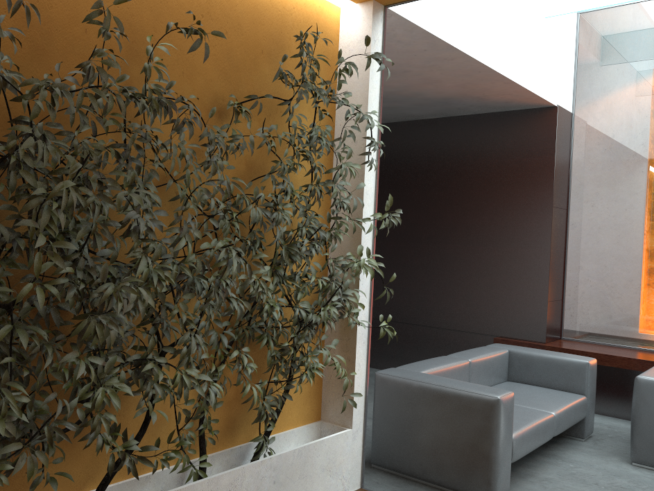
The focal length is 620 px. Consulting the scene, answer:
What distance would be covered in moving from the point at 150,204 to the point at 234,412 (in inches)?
55.4

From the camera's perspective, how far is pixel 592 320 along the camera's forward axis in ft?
20.8

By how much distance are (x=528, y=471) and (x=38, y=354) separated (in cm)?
330

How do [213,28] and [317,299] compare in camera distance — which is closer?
[213,28]

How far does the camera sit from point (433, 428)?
387cm

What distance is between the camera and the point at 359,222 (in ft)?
11.5

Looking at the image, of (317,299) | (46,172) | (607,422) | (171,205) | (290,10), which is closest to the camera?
(46,172)

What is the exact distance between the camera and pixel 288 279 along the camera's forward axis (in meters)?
3.30

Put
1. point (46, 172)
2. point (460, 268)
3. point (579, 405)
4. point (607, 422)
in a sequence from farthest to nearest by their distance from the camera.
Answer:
point (460, 268)
point (607, 422)
point (579, 405)
point (46, 172)

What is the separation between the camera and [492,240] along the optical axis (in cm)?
656

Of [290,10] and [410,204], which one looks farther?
[410,204]

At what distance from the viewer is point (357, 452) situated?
3.78m

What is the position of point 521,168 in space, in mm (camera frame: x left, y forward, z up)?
(-2028, 6375, 805)

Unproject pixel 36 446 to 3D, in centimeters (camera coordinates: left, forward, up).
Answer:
(117, 250, -81)

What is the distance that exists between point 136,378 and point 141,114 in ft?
3.64

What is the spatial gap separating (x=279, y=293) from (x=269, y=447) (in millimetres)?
847

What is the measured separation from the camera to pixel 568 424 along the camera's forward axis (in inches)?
180

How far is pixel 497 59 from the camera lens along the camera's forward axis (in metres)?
5.07

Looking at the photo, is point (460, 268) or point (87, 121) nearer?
point (87, 121)

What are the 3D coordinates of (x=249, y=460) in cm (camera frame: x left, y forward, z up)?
(43, 339, -118)

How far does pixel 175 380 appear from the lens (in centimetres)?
251

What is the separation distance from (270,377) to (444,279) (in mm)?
3997

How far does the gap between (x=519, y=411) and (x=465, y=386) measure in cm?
77
